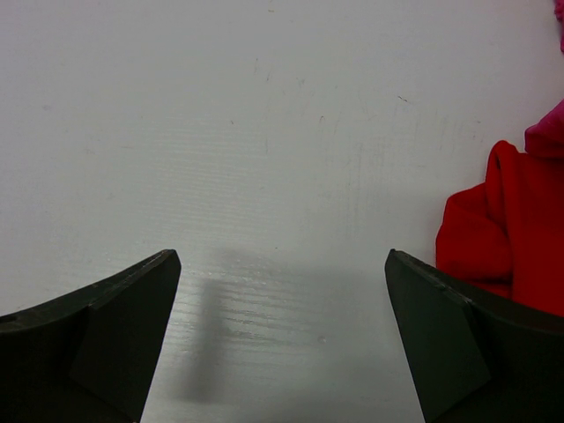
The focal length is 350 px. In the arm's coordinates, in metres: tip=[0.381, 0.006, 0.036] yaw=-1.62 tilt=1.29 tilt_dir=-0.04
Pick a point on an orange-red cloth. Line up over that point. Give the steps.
Orange-red cloth: pixel (500, 238)
Where the gripper would land: (281, 277)
Error right in the picture ~ 0.102 m
Error up in the picture ~ 0.011 m
Picture right, in the arm's axes = (cos(yaw), sin(yaw)) = (cos(-1.62), sin(-1.62)) = (-0.049, -0.999)
Picture up, in the arm's axes = (-sin(yaw), cos(yaw)) = (0.999, -0.049)
Move = error right * picture right + error up * picture up = 0.102 * (-0.049, -0.999) + 0.011 * (0.999, -0.049) = (0.006, -0.102) m
New position = tip + move = (0.381, 0.006) + (0.006, -0.102) = (0.387, -0.096) m
Length of the move = sqrt(0.006**2 + (-0.102)**2) = 0.102 m
Lined up to begin with (within 0.02 m)? 0.102 >= 0.02, so no
